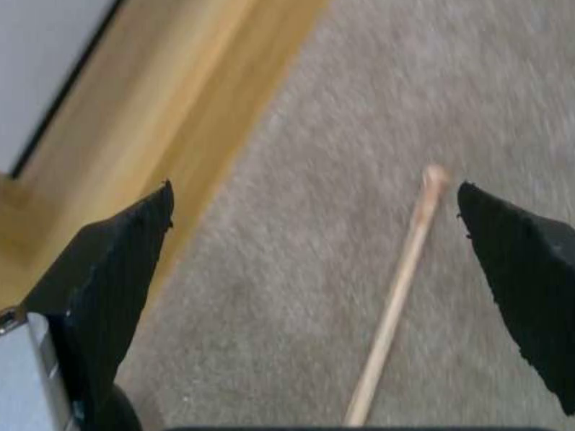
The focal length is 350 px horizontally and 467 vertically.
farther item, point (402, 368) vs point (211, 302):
point (211, 302)
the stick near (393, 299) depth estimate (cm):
30.7
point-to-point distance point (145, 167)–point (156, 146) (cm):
2.3
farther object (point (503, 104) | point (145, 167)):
point (145, 167)
